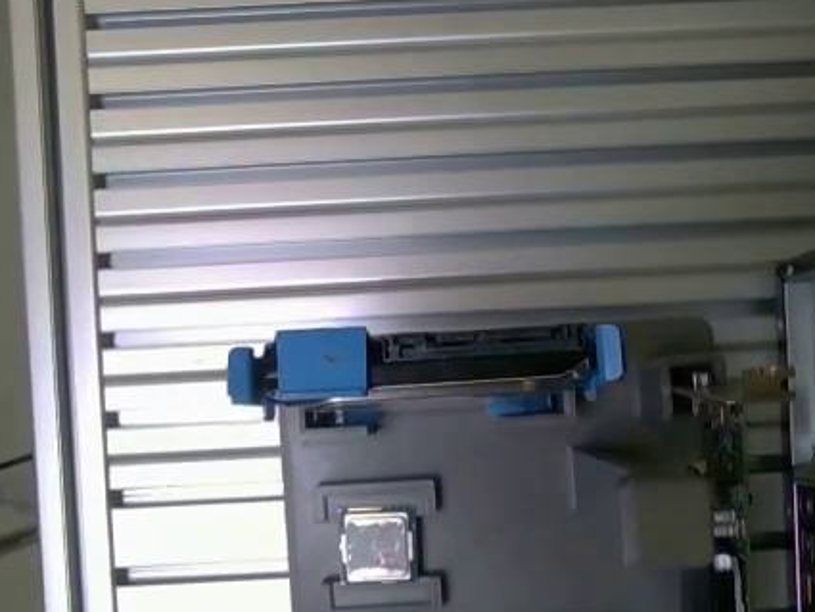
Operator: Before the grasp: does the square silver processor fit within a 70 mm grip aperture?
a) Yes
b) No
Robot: a)
